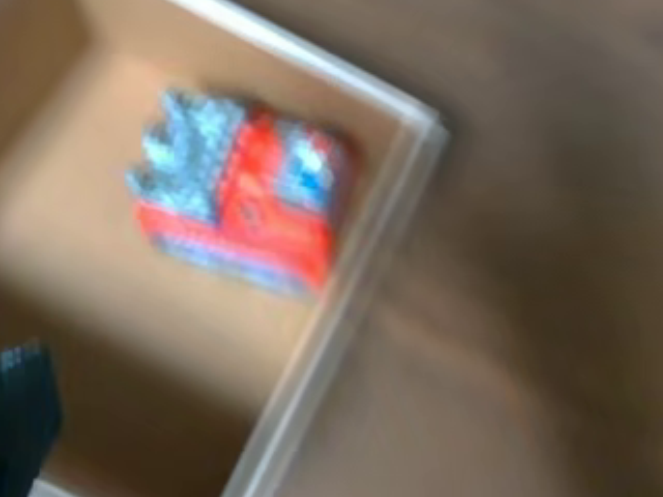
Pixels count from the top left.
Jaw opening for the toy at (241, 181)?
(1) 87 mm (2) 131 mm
1
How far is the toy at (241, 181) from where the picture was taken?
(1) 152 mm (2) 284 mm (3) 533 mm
2
